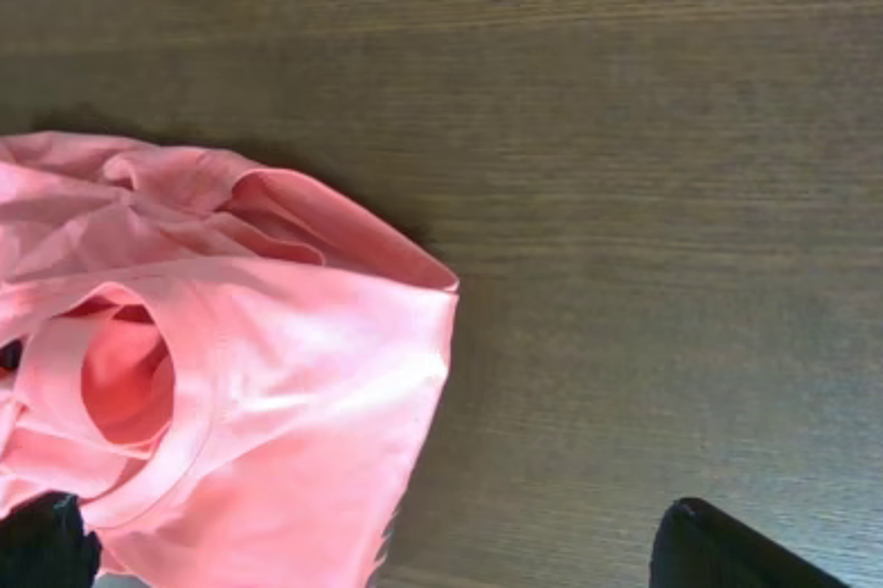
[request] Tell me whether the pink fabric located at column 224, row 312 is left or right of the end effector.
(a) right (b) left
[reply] b
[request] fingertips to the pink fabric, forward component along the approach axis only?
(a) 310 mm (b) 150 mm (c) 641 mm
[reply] b
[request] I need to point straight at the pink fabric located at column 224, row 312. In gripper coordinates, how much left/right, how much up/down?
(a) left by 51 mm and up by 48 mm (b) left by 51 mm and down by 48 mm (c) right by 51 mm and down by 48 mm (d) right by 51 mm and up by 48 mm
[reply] b
